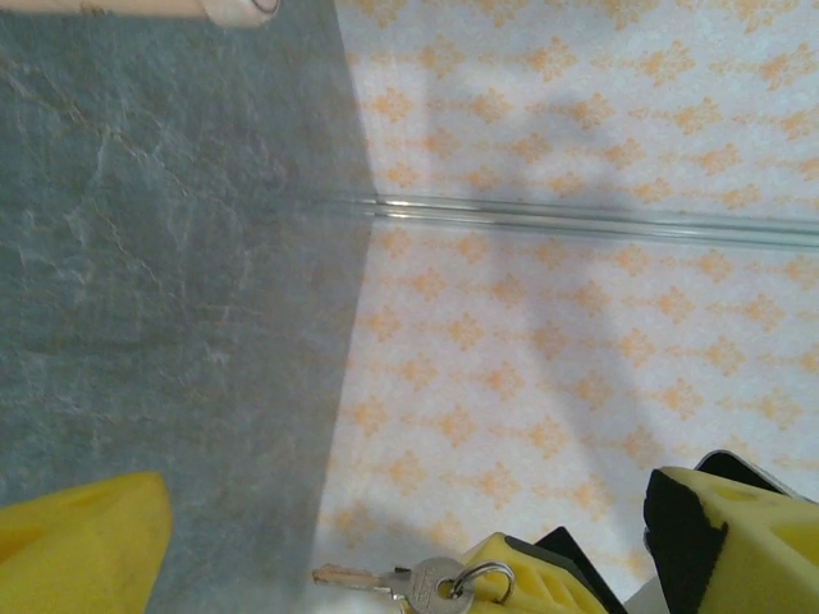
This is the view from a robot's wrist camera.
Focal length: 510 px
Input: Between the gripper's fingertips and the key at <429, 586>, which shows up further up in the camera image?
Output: The gripper's fingertips
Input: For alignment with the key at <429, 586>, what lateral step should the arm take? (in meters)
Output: Right 0.004 metres
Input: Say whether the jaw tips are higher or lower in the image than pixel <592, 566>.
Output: Higher
